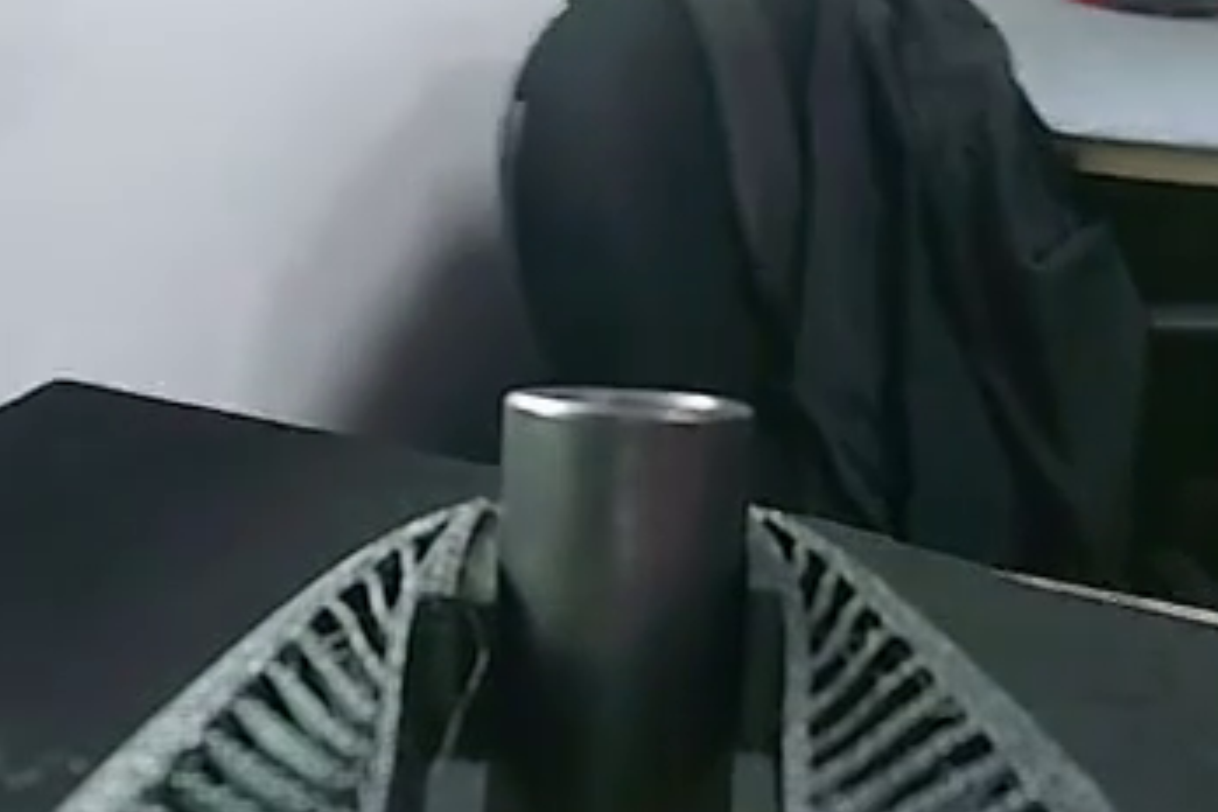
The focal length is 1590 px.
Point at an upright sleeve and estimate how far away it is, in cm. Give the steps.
Location: (617, 673)
Edge pixels: (503, 640), (744, 654)
Size in pixels = √((744 - 503)² + (654 - 640)²) = 241 px
Actual size ≈ 1.9 cm
Depth = focal length × actual size / size in pixels = 1590 × 1.9 / 241 = 12.5 cm
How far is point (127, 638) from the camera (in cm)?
44.7
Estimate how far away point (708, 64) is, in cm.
73.0
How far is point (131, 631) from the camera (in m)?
0.451
